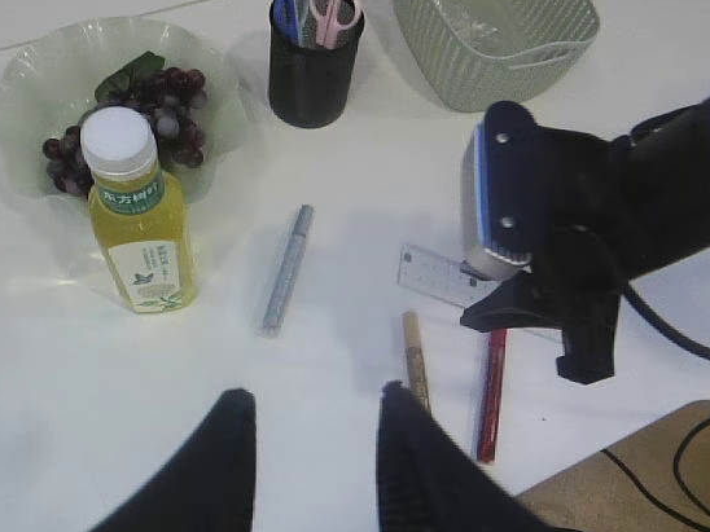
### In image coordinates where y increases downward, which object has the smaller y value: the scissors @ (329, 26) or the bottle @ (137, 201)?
the scissors

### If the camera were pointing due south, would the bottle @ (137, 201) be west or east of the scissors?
east

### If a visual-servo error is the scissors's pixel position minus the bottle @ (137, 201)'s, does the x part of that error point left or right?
right

